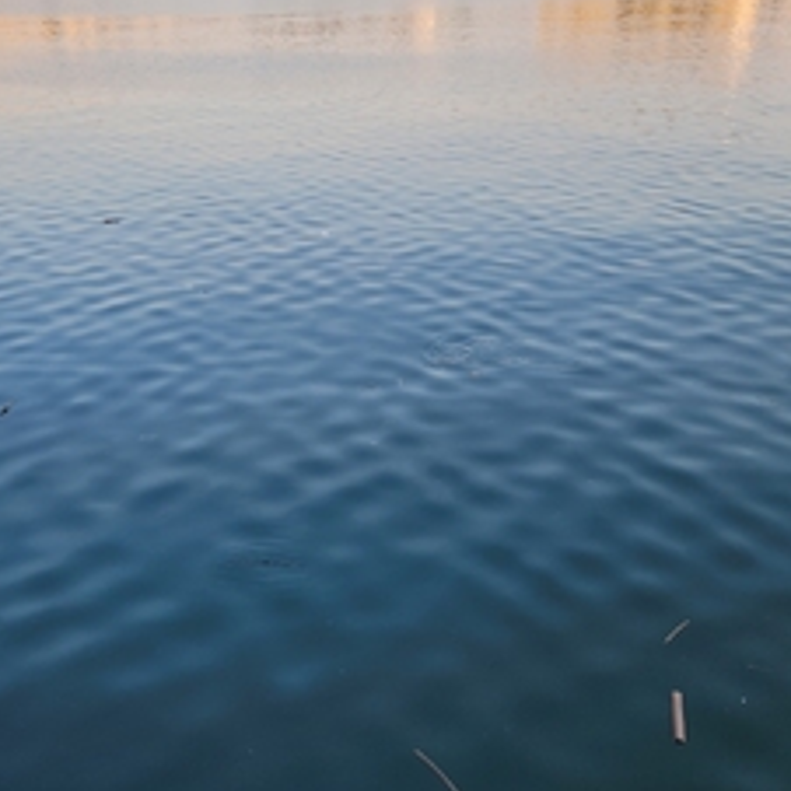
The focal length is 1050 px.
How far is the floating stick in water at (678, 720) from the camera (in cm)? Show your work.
Edge pixels: (675, 689), (680, 745)
Real size ≈ 32.8 cm
Size in pixels = √((680 - 675)² + (745 - 689)²) = 56 px
Depth = focal length × real size / size in pixels = 1050 × 32.8 / 56 = 615.0 cm
